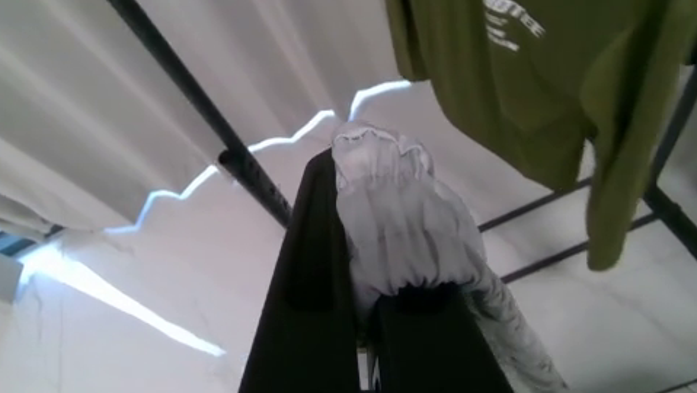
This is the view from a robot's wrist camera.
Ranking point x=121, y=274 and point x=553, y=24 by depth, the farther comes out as point x=121, y=274.
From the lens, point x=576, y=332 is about 1.07 metres away.
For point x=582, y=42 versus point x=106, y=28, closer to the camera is point x=582, y=42.
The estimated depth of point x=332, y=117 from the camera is 1.52 metres.
